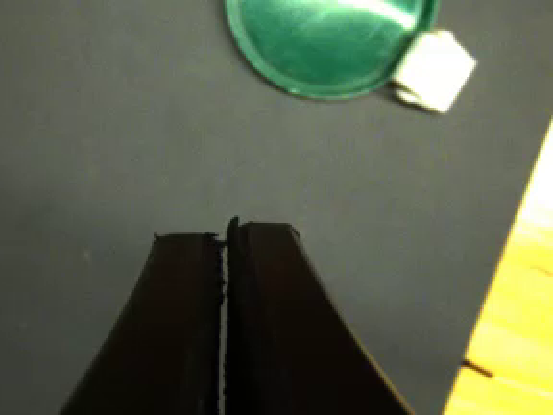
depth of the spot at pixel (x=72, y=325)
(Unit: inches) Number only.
15.3

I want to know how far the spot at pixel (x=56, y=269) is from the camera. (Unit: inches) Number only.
15.2

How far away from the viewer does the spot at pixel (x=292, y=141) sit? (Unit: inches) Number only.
15.7

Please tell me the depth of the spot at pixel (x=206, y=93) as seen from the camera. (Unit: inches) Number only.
15.4

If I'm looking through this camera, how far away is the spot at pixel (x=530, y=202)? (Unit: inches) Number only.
16.3

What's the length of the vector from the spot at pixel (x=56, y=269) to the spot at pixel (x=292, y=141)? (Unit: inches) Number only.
3.6

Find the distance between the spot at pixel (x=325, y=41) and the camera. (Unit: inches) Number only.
15.6

